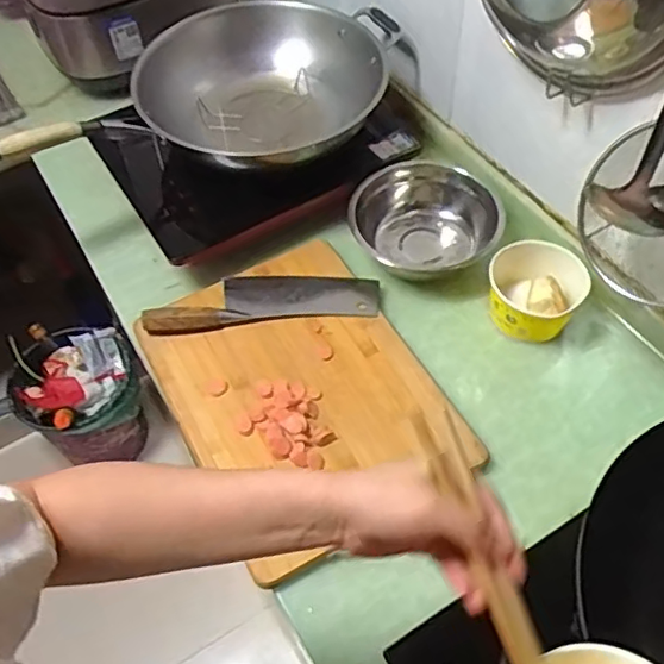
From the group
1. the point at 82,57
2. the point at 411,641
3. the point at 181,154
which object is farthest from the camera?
the point at 82,57

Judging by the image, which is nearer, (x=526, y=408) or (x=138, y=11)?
(x=526, y=408)

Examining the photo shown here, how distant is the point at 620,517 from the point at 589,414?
213 mm

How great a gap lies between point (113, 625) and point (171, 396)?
85.5cm

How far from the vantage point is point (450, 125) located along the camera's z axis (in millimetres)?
1008

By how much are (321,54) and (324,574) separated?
73.3 cm

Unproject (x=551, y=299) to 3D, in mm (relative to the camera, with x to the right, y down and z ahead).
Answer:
(258, -38, 818)

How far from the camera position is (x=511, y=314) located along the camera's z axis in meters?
0.816

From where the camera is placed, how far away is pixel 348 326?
0.845 m

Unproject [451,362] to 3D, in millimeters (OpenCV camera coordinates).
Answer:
(143, 36, 836)

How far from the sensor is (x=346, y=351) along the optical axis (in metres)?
0.828

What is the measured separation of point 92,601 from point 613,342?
1.146 metres

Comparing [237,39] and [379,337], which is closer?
[379,337]

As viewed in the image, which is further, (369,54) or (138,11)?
(138,11)

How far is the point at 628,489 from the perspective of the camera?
0.585 metres

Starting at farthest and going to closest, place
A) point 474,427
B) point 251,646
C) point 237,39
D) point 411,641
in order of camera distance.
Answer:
1. point 251,646
2. point 237,39
3. point 474,427
4. point 411,641

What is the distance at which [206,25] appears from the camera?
1017 mm

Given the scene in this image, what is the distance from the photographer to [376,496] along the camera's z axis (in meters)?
0.398

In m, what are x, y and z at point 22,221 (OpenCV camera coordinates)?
(-0.678, -0.241, 1.524)

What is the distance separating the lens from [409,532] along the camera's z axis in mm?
390

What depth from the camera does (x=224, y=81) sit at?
103.0 centimetres

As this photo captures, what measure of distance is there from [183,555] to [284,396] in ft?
1.169

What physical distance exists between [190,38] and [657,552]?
0.889 metres
